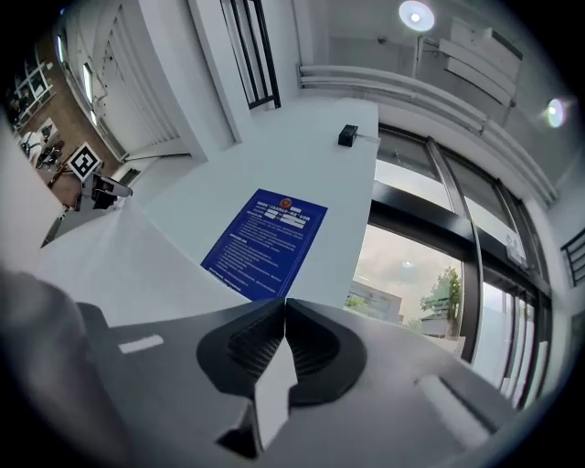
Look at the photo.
distance from camera to point column 355, row 223: 42.9 centimeters
distance from camera to point column 325, row 133: 80.4 centimeters
distance from camera to point column 349, row 256: 37.6 centimeters
distance from camera to point column 186, row 205: 59.9 centimeters
